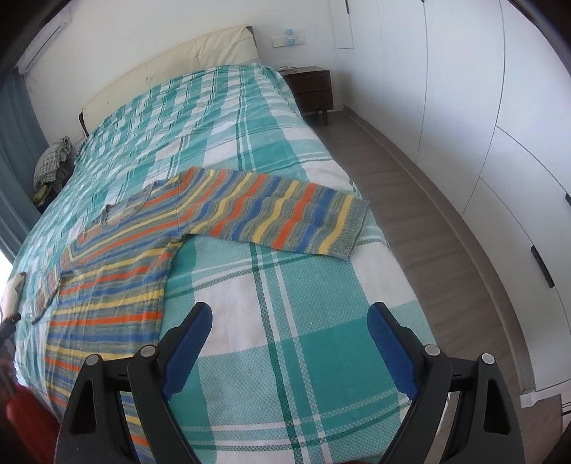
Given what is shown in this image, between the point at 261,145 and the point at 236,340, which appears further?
the point at 261,145

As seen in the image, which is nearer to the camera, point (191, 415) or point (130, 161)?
point (191, 415)

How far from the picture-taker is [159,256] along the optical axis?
0.27 metres

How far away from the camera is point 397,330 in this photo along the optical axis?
81 millimetres

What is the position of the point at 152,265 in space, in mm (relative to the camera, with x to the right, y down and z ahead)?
(-192, 28, 267)

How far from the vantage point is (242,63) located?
114.3 centimetres

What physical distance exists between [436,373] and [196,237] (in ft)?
0.98

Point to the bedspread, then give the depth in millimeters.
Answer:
(286, 357), 175 millimeters

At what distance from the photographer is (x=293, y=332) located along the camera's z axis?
0.19 m

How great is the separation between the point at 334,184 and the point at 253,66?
58.06 inches

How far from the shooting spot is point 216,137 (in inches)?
18.74

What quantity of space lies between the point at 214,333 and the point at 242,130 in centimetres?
44.4

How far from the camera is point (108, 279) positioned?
0.27 meters

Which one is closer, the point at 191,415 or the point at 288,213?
the point at 191,415

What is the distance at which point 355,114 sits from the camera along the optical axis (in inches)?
57.54

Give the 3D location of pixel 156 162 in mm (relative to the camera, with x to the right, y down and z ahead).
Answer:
(-356, -225, 487)

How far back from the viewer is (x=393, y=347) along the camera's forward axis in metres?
0.08

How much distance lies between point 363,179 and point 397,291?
970 mm
